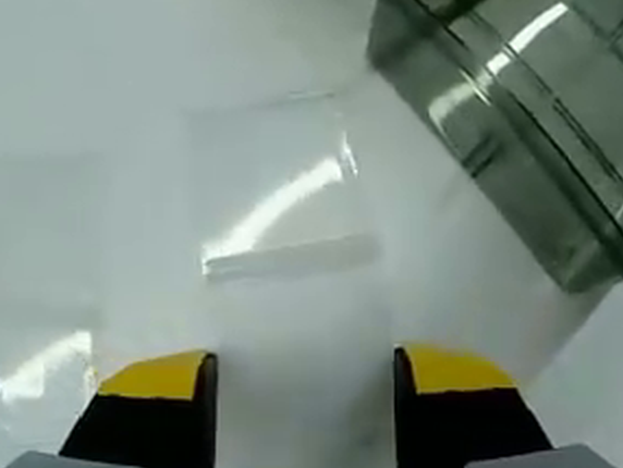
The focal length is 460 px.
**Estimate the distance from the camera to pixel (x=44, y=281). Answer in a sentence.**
It's 13.2 centimetres away.

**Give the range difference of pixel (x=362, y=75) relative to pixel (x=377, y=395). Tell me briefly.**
Around 2.1 centimetres deeper.

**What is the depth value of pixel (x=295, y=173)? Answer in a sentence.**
The depth is 14.3 centimetres.

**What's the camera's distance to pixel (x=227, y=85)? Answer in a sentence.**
I'd say 14.8 centimetres.

